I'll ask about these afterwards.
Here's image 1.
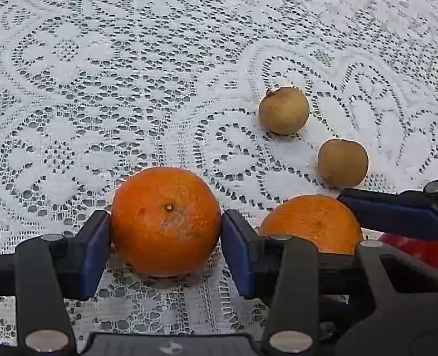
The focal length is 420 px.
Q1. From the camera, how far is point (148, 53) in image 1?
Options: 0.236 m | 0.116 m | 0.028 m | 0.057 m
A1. 0.236 m

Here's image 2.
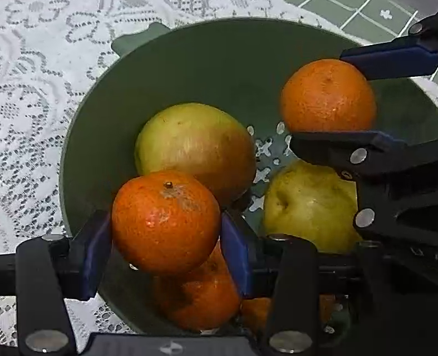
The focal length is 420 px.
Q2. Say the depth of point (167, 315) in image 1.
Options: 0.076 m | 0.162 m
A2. 0.162 m

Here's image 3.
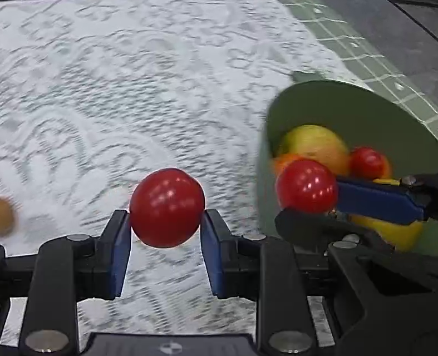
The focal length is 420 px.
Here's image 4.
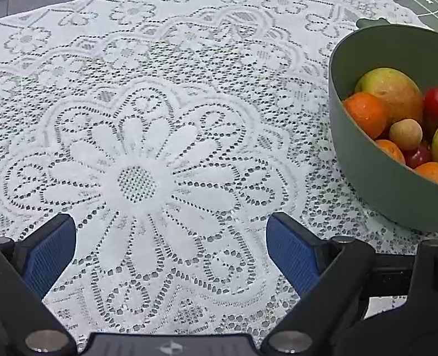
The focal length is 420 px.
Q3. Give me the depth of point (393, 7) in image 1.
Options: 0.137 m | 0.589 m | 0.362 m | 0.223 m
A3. 0.362 m

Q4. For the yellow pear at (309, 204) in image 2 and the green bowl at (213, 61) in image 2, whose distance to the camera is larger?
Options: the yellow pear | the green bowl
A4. the green bowl

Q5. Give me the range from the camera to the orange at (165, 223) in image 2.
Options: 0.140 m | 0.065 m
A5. 0.140 m

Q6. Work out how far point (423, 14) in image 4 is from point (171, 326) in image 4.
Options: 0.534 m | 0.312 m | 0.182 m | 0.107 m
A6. 0.534 m

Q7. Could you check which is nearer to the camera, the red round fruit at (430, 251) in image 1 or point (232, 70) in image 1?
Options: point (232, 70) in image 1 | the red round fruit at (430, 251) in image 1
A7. the red round fruit at (430, 251) in image 1

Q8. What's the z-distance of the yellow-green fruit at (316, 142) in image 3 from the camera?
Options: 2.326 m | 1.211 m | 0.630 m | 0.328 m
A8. 0.328 m

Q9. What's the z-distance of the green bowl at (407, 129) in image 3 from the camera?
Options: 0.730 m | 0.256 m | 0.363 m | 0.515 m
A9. 0.363 m

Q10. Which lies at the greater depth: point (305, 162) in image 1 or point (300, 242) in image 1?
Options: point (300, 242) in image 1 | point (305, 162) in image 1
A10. point (305, 162) in image 1

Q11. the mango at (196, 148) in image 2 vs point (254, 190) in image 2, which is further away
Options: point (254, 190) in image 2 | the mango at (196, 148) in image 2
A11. point (254, 190) in image 2

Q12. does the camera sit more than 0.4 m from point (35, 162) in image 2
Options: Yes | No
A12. No

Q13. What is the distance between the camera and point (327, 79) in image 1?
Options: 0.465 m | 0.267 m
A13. 0.267 m

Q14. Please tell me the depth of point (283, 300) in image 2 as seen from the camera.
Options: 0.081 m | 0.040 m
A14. 0.081 m

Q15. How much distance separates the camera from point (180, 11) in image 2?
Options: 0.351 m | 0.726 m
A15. 0.351 m

